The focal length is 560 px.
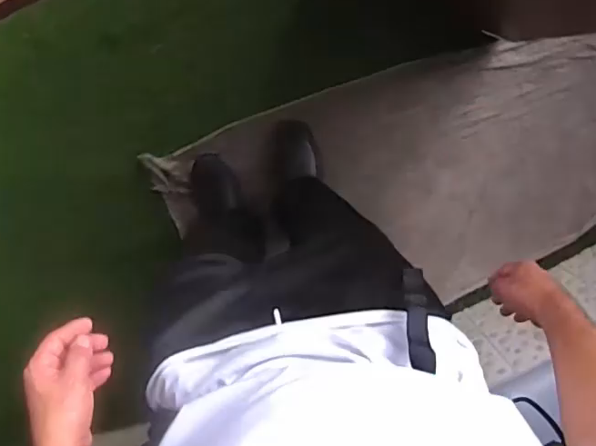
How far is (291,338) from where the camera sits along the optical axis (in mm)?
503

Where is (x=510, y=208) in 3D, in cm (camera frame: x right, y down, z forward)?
(54.2, -2.8, 136.8)

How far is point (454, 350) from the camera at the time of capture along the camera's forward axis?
0.51 m

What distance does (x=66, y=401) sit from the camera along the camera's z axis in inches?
17.38

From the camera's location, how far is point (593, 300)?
1220 mm

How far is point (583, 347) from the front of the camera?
1.528 feet

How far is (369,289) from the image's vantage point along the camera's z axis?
0.58 metres

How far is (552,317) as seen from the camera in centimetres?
55.4

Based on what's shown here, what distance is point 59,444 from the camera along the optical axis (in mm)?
421

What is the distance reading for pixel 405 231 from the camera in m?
1.32

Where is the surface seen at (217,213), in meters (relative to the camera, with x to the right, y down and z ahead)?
(-0.179, -0.020, 1.248)

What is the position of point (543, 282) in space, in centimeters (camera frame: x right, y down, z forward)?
(28.4, 7.5, 60.9)
